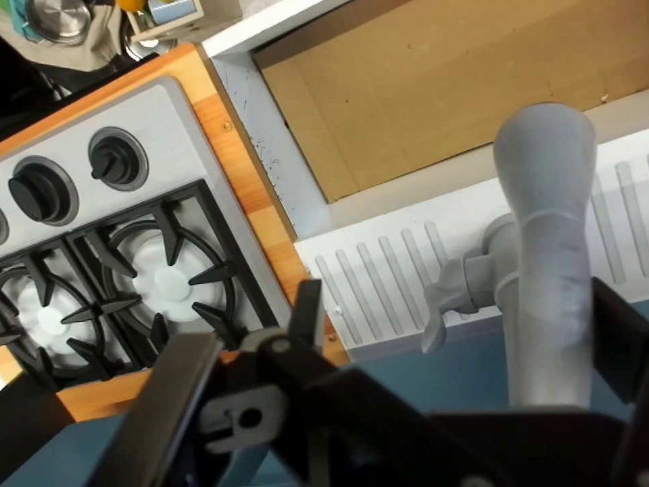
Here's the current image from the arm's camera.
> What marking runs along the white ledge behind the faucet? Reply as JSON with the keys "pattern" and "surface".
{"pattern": "parallel grooves", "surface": "white ledge"}
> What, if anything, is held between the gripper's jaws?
Nothing can be seen held between the gripper's jaws.
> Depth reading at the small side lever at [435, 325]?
28.3 centimeters
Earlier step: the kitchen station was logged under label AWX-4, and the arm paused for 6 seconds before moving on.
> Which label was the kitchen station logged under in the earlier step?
The kitchen station was logged under label AWX-4.
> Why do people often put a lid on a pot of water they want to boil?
A lid traps heat and steam, so the water boils sooner.
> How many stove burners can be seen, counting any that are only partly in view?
Two burners can be seen, one of them cut off at the left edge.
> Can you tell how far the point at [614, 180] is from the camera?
29.4 centimeters
